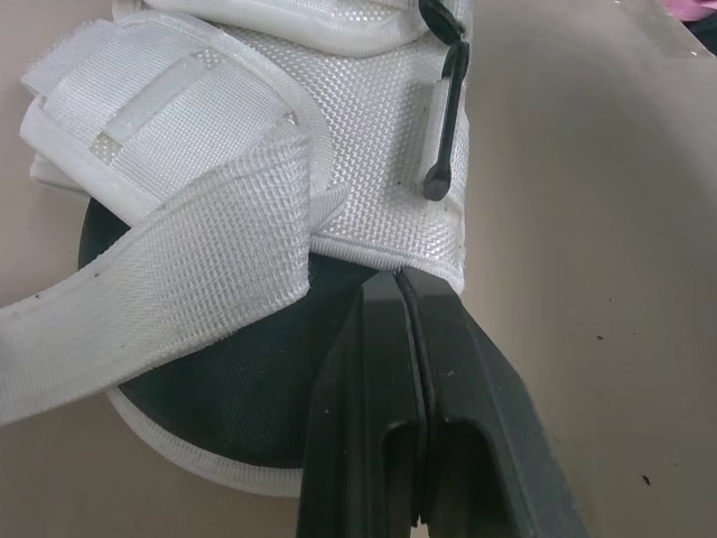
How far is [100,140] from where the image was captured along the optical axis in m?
0.094

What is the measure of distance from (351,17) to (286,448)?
0.322ft

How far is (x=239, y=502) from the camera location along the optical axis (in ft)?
0.280

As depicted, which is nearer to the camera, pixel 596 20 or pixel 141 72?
pixel 141 72

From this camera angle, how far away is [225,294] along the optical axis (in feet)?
0.227

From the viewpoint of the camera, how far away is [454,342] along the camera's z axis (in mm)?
65

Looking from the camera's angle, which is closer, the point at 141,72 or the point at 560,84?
the point at 141,72

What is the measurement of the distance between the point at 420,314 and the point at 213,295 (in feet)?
0.109

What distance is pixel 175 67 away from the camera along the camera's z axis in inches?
3.98

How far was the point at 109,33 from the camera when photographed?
0.106m

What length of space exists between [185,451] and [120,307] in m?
0.029

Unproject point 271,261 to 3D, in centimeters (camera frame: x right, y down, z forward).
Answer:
(-1.4, -0.1, 7.0)

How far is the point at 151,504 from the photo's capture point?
0.285 ft

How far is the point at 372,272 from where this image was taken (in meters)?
0.100

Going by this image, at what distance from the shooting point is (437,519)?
6.1cm

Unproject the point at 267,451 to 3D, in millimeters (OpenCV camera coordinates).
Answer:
(-18, 34, 82)

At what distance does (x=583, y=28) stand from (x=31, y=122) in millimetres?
262

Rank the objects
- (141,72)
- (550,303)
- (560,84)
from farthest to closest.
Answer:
(560,84), (550,303), (141,72)

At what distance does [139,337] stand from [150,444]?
0.077 ft

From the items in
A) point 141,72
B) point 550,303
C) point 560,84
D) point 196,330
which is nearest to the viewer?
point 196,330

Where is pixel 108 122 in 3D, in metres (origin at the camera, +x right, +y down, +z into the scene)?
(-0.055, -0.032, 0.094)

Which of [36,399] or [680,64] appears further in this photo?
[680,64]

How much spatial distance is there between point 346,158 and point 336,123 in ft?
0.033
